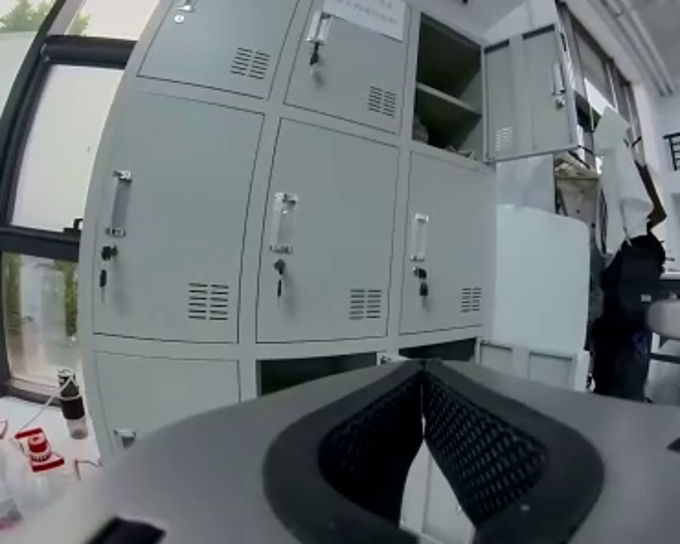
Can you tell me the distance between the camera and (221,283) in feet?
1.64

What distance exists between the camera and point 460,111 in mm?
706

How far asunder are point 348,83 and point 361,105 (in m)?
0.06

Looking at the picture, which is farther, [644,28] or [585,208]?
[644,28]

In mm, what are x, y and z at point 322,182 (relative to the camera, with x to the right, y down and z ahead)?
(-39, -172, 534)

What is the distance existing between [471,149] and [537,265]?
423 millimetres

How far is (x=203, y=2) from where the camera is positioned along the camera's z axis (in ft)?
1.38

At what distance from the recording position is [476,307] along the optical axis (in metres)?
0.67

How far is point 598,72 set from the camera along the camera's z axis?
2.26 meters

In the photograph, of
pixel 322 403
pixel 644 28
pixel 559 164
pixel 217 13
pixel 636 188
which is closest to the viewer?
pixel 322 403

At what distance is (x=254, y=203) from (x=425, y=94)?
0.56m

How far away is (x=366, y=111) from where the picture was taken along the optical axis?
54.5 centimetres

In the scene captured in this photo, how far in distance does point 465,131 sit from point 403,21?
0.40m

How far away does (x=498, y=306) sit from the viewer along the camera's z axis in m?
0.68

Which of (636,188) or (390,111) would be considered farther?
(636,188)

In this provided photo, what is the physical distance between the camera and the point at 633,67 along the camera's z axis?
2.37 m

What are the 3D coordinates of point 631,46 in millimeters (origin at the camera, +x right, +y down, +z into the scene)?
(4829, -3857, 2060)

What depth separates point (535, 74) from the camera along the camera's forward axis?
19.97 inches

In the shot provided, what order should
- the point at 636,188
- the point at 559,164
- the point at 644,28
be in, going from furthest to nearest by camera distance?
the point at 644,28 > the point at 559,164 > the point at 636,188

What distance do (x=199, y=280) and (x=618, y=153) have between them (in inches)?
65.47

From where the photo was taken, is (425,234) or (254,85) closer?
(254,85)

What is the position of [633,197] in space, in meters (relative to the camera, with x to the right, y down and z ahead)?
(1.275, -0.289, 0.757)

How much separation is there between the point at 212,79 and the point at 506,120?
2.377 feet
